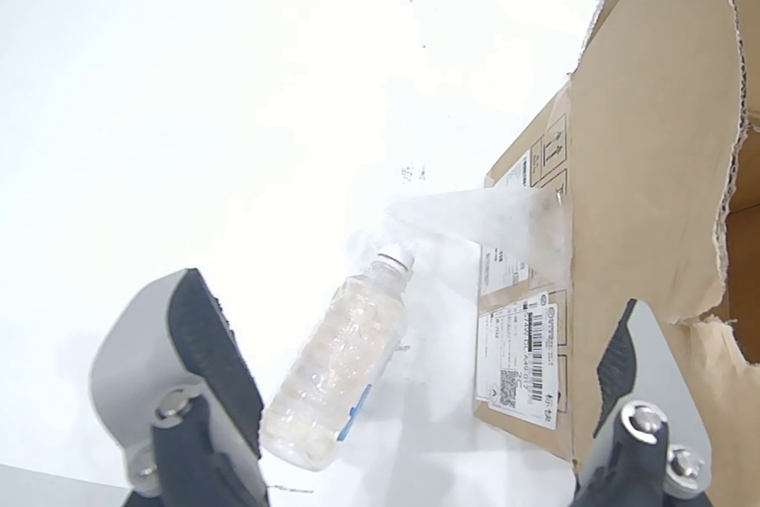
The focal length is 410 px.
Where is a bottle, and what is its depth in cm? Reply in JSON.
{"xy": [344, 356], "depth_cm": 32.1}
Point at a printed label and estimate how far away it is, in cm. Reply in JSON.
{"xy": [519, 337], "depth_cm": 28.0}
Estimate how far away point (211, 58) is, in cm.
36.4
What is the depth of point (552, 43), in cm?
45.0
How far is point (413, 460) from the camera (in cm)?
35.6
